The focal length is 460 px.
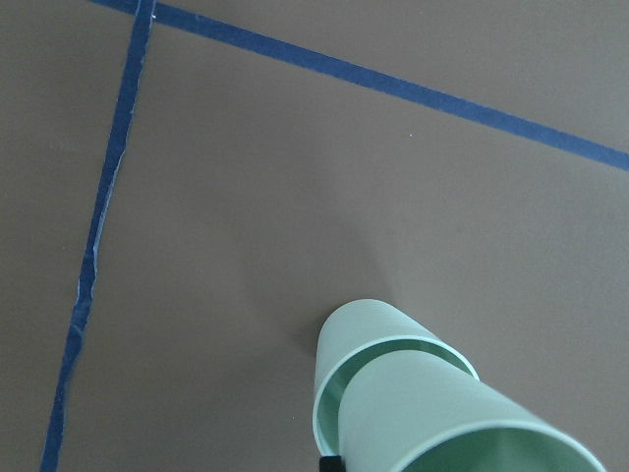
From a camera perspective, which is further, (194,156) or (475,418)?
(194,156)

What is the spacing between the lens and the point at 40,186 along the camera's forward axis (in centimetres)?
24.6

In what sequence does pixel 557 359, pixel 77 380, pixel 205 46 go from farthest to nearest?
pixel 557 359 → pixel 77 380 → pixel 205 46

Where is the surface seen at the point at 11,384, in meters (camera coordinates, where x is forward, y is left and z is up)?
(0.263, 0.175, -0.084)

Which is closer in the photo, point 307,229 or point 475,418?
point 475,418

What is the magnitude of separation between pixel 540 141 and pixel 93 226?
26.0cm

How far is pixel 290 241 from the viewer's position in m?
0.26

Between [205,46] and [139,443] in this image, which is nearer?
[205,46]

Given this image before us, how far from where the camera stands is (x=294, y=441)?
0.938ft

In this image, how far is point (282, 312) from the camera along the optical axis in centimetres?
27.1

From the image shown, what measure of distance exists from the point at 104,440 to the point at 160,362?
60 millimetres

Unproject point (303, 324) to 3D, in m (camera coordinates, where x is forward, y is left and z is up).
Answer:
(0.274, 0.007, -0.052)

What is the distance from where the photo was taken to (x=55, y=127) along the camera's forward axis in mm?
242

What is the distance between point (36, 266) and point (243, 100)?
5.78 inches

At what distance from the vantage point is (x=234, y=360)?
0.896 feet

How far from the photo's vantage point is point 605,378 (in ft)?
0.99

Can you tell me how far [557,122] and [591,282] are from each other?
103 millimetres

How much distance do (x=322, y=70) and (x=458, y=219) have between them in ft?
0.38

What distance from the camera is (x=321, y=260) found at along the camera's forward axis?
26.8 centimetres

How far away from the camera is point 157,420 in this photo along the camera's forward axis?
27.5 centimetres

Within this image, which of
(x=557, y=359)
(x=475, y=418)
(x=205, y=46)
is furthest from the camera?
(x=557, y=359)

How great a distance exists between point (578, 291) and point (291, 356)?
0.18 m

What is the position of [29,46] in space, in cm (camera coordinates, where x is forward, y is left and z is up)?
(23.4, 14.7, 9.9)
